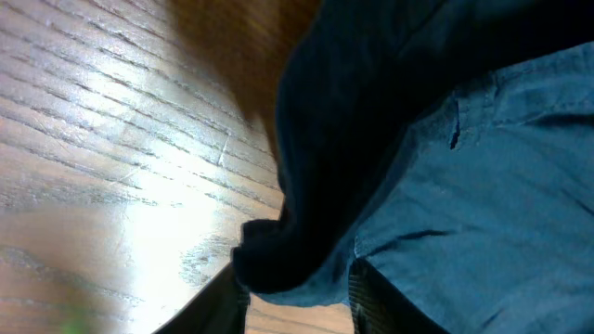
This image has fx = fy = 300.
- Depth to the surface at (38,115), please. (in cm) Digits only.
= 9.8
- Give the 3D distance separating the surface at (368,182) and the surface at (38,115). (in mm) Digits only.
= 122
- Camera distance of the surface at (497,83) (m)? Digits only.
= 0.121
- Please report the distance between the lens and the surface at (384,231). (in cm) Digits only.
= 16.0
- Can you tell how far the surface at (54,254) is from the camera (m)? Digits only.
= 0.129
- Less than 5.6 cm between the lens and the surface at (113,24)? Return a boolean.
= False
